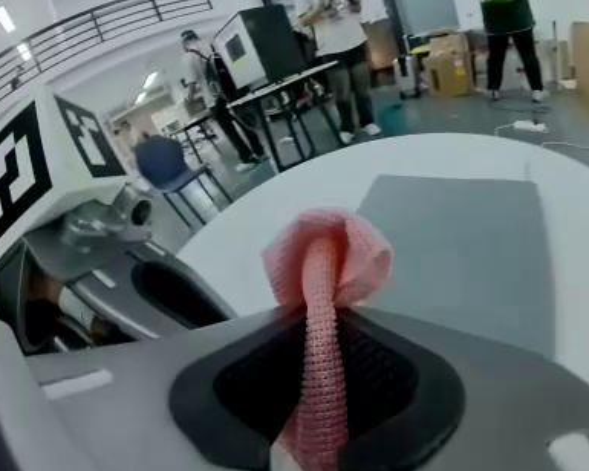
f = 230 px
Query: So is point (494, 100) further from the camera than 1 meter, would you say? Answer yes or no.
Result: yes
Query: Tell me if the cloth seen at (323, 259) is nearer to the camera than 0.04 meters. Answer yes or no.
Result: no
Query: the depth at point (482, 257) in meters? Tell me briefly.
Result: 0.13 meters or so.
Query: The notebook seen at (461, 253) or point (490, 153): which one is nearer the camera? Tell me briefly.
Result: The notebook seen at (461, 253) is closest.
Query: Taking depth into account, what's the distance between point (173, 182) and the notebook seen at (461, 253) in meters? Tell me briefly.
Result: 2.05 meters or so.
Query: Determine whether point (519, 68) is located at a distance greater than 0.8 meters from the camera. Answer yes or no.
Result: yes
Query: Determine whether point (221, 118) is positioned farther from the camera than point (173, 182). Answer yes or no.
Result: yes
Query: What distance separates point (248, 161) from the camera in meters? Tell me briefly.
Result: I'd say 2.56 meters.
